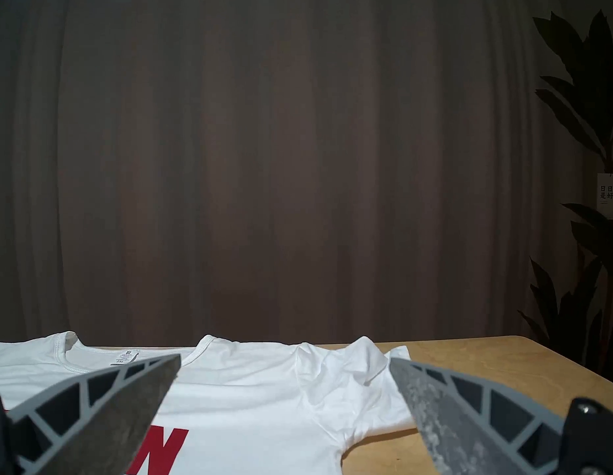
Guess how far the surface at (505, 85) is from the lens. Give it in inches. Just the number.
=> 41.1
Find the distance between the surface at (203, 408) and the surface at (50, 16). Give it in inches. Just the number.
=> 52.7
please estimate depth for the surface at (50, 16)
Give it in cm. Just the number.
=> 87.7
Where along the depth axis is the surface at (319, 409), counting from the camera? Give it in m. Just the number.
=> 0.263
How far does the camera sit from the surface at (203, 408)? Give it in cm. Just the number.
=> 26.7
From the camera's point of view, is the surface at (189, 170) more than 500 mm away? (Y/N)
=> Y
